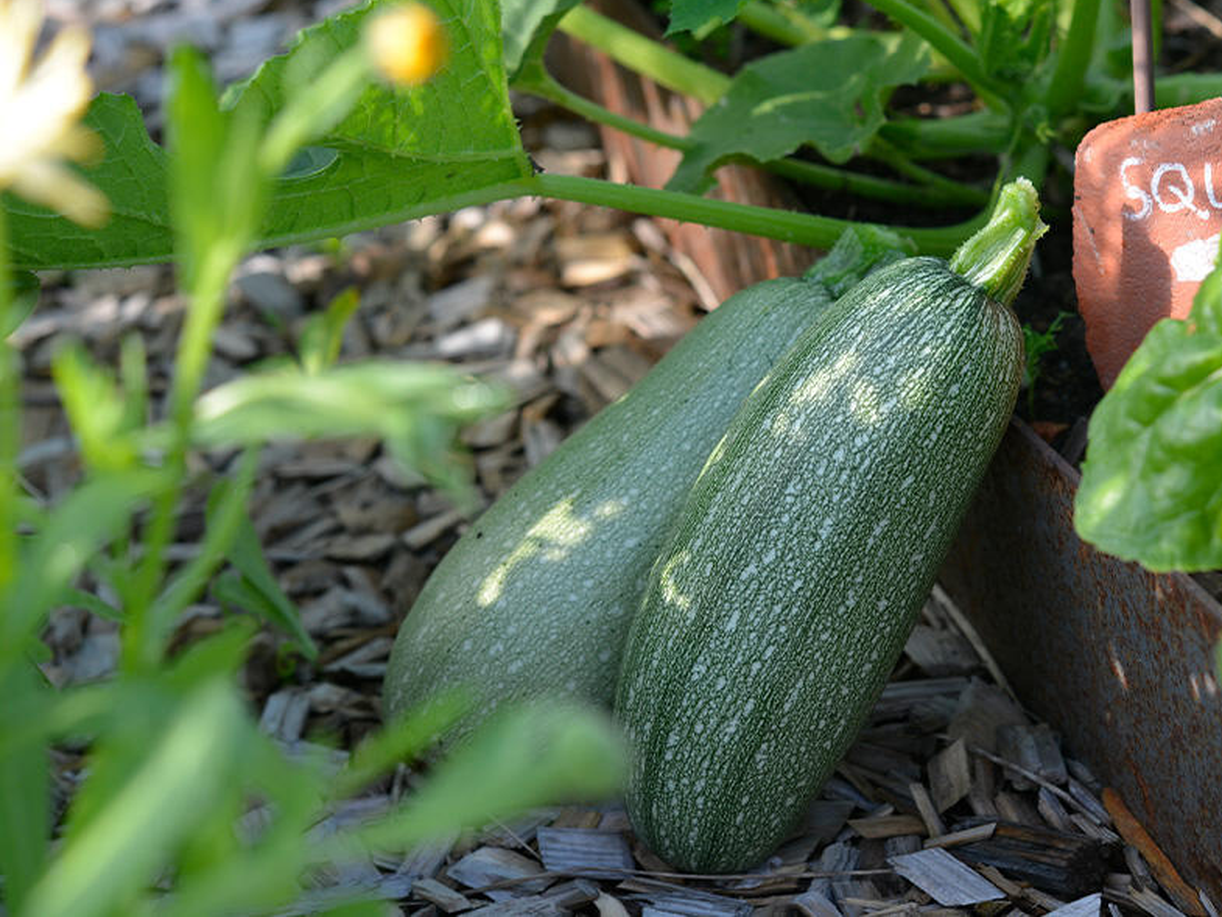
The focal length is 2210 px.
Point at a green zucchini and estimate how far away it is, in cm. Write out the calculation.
Position in the image: (816, 547)
Edge pixels: (659, 852), (1021, 182)
Span in pixels = sqrt((1021 - 659)^2 + (852 - 182)^2) = 762 px
Physical span ≈ 27.6 cm
Depth = focal length * physical span / span in pixels = 2210 * 27.6 / 762 = 80.0 cm
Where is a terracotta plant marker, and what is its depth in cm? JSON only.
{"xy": [1202, 186], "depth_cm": 81.2}
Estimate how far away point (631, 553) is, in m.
0.86
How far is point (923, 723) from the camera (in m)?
0.90
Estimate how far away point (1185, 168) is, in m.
0.81
